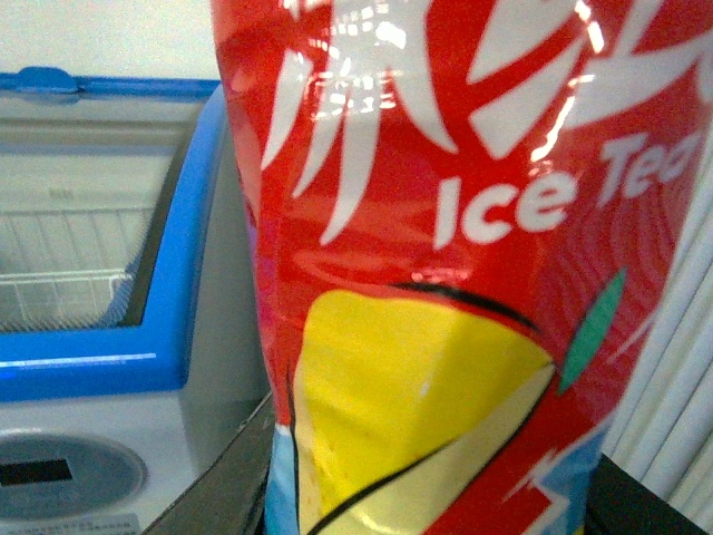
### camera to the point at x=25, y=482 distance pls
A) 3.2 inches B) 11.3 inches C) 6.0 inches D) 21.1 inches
B)

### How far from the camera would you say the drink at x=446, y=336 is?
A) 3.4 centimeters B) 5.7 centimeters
B)

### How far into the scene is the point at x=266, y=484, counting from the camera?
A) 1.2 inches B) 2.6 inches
B)

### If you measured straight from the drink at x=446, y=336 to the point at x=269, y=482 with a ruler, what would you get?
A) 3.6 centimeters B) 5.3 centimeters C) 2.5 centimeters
A)

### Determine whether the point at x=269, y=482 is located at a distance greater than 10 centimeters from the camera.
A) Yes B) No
B)

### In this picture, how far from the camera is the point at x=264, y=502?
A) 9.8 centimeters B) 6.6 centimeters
B)

